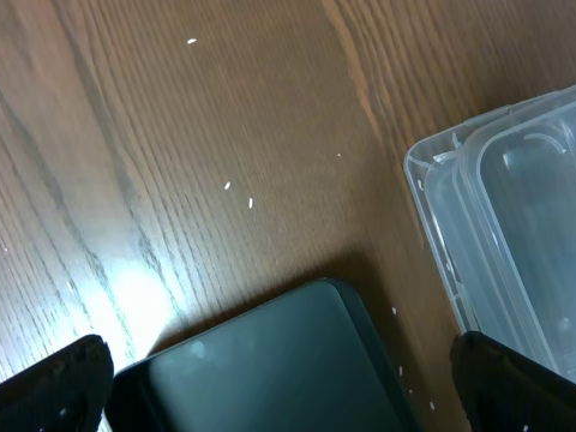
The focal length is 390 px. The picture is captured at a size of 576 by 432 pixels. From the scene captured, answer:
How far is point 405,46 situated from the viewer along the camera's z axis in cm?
29.6

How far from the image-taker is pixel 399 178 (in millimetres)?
297

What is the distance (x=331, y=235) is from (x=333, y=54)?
5.39 inches

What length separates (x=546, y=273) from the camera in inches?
11.68

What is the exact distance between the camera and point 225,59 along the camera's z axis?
292mm

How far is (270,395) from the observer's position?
29.5cm

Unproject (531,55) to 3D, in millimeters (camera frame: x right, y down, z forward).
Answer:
(185, -122, 299)

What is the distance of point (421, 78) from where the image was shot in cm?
29.7

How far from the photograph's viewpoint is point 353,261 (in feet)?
0.973

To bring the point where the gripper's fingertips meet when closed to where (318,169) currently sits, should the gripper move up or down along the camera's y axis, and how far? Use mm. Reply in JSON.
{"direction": "up", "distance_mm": 69}

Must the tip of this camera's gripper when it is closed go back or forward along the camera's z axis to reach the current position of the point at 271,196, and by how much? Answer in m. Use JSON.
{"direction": "forward", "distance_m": 0.199}

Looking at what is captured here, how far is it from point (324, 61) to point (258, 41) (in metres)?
0.052

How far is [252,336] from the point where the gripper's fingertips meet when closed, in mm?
208

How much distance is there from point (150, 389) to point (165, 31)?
27.1cm

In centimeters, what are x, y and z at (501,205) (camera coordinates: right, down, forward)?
(16.0, -0.8, 29.5)

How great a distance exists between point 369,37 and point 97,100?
210 mm

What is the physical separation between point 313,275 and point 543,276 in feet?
0.569

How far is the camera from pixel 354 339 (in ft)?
0.968

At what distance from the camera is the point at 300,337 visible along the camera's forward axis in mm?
294

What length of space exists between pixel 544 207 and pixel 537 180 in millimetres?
21

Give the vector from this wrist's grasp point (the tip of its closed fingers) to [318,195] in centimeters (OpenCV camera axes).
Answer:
(2.6, -5.0, 20.0)

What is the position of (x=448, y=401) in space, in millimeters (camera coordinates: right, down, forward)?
(123, 142, 299)
